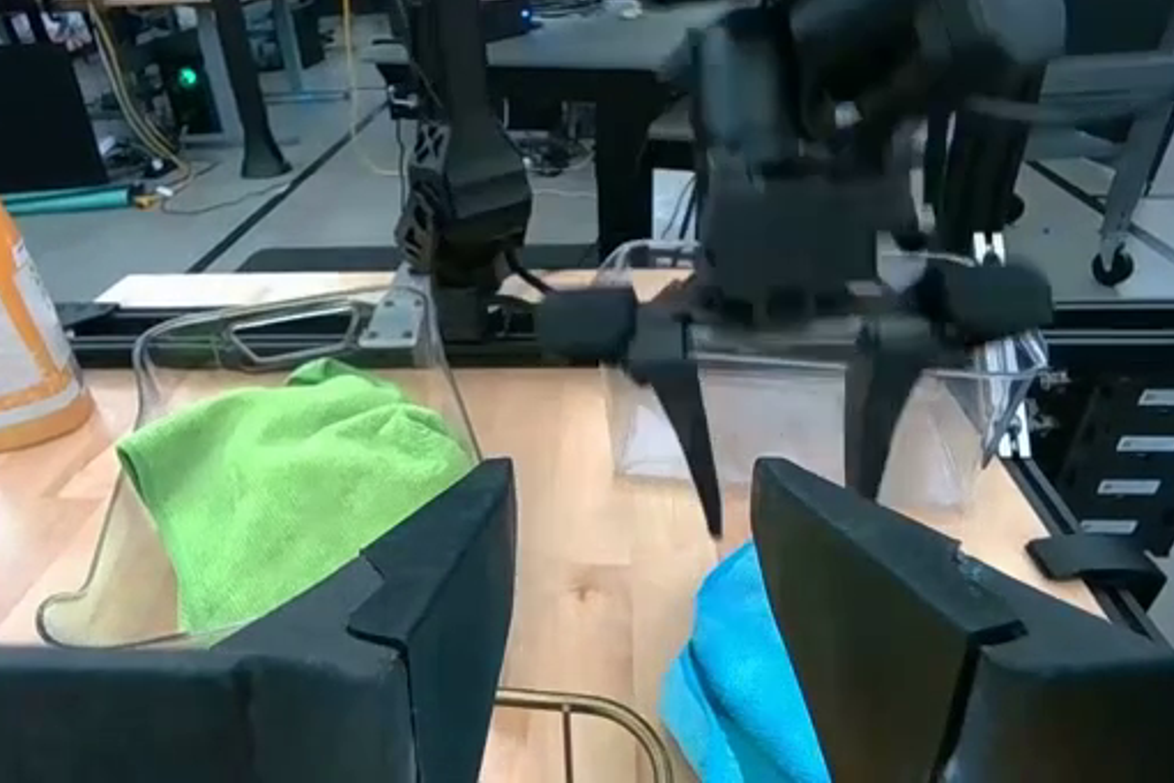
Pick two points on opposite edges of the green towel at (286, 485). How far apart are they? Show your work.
Actual span ≈ 14.3 cm
Endpoints: (161, 536), (443, 423)
Span in pixels = sqrt((443 - 161)^2 + (536 - 423)^2) = 304 px
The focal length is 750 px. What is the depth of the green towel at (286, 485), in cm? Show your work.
Distance = focal length * actual span / span in pixels = 750 * 14.3 / 304 = 35.3 cm
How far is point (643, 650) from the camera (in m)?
0.365
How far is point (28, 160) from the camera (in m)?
3.704
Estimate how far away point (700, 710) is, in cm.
29.8
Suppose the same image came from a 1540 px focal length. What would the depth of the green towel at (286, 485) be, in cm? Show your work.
Distance = focal length * actual span / span in pixels = 1540 * 14.3 / 304 = 72.4 cm
